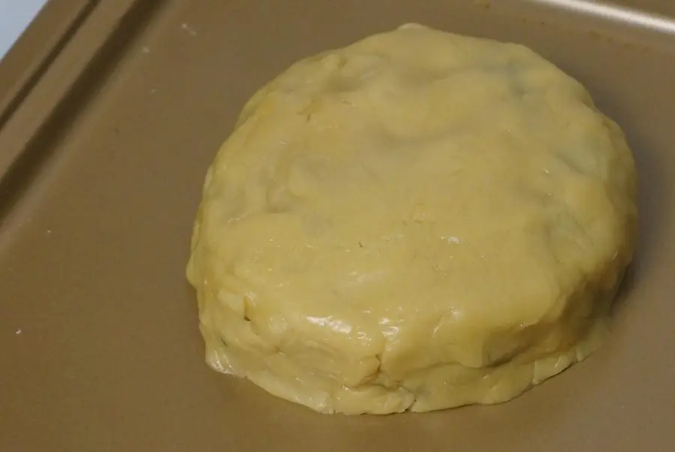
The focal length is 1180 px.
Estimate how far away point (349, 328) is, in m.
0.374
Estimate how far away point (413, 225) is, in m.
0.385
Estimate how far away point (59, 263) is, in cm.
43.9
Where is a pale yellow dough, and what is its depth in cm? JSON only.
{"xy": [412, 226], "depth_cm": 38.5}
